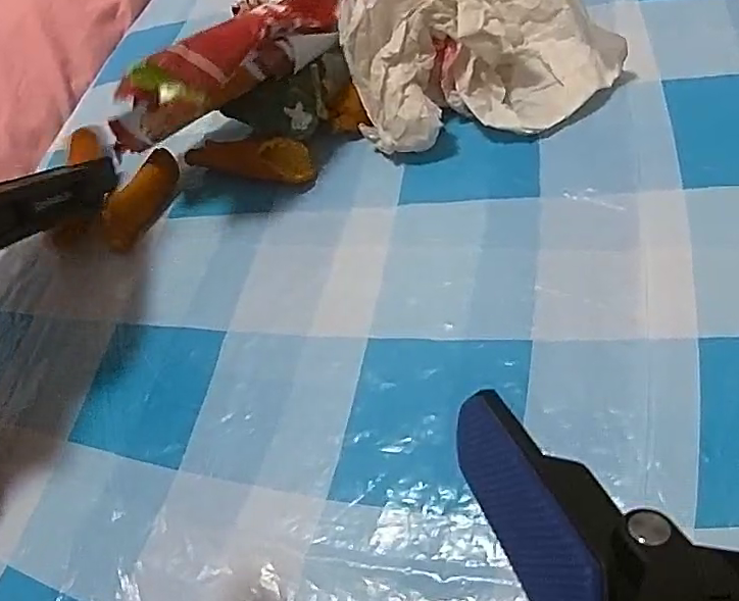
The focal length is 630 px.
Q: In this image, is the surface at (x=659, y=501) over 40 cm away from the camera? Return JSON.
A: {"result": false}
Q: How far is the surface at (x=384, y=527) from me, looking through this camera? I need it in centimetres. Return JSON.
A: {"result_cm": 17.5}
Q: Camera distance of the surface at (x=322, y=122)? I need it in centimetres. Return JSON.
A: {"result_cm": 26.4}
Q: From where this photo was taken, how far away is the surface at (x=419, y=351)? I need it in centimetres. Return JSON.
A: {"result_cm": 20.4}
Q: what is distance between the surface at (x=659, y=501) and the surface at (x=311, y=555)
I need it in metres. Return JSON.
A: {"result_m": 0.101}
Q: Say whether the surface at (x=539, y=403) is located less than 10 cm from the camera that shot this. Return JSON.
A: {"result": false}
